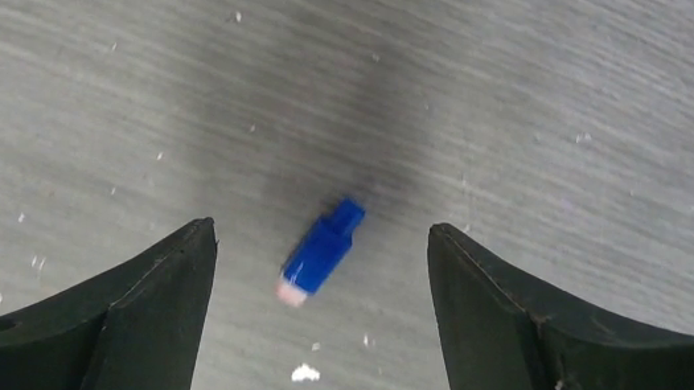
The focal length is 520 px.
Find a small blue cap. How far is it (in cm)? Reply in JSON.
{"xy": [327, 242], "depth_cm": 17.1}
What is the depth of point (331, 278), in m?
0.184
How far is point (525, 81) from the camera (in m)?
0.163
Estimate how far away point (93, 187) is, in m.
0.177
